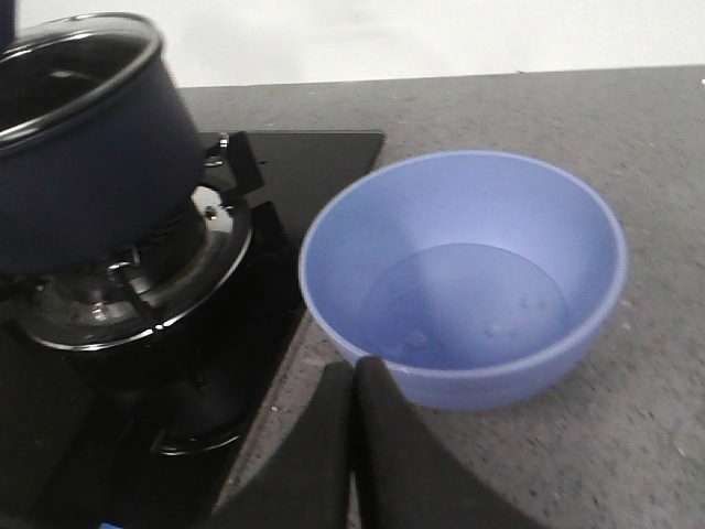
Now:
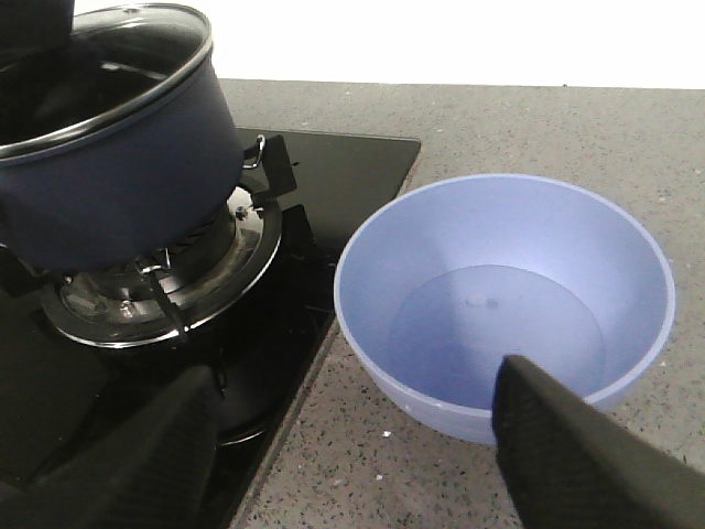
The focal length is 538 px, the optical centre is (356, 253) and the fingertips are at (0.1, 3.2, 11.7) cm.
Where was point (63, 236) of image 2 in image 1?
[26, 238]
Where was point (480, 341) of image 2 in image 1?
[449, 315]
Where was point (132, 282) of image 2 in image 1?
[103, 284]
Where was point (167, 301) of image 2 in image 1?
[139, 300]
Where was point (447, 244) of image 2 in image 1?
[412, 224]
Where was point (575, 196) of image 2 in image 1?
[529, 168]
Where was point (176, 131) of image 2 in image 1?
[129, 129]
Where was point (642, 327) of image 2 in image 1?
[597, 286]
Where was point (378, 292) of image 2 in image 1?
[346, 276]
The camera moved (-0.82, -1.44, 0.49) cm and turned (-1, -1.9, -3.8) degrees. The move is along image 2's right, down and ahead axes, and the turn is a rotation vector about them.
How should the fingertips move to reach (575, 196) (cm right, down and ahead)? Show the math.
Match in image 1: (529, 168)
Lens distortion: small
Without the rotation = (529, 168) rotated by (1, 1.9, 3.8) degrees = (555, 170)
Parallax in y = 170 - 196 = -26 px
Pixels from centre = 170 - 253 = -83 px
Depth = (focal length * move down - pixels from centre * move ahead) / parallax = (538 * (-1.44) - (-83) * 0.49) / (-26) = (-774.72 - (-40.67)) / (-26) = -734.05 / (-26) = 28.2 cm
Right of the camera = (x - centre x) * depth / focal length = (575 - 356) * 28.2 / 538 = 11.5 cm
Down from the camera = (y - centre y) * depth / focal length = (196 - 253) * 28.2 / 538 = -3.0 cm
From the fingertips = (right, down, depth) - fingertips = (11.5, -3.0, 28.2) - (0.1, 3.2, 11.7) = (11.4, -6.2, 16.5) cm
Between the fingers? no
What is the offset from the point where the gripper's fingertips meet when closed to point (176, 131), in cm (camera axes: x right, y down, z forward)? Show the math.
Match in image 1: (129, 129)
Lens distortion: small
Without the rotation = (129, 129) rotated by (1, 1.9, 3.8) degrees = (158, 107)
Parallax in y = 107 - 131 = -24 px
Pixels from centre = 107 - 253 = -146 px
Depth = (focal length * move down - pixels from centre * move ahead) / parallax = (538 * (-1.44) - (-146) * 0.49) / (-24) = (-774.72 - (-71.54)) / (-24) = -703.18 / (-24) = 29.3 cm
Right of the camera = (x - centre x) * depth / focal length = (176 - 356) * 29.3 / 538 = -9.8 cm
Down from the camera = (y - centre y) * depth / focal length = (131 - 253) * 29.3 / 538 = -6.6 cm
From the fingertips = (right, down, depth) - fingertips = (-9.8, -6.6, 29.3) - (0.1, 3.2, 11.7) = (-9.9, -9.8, 17.6) cm
Between the fingers? no
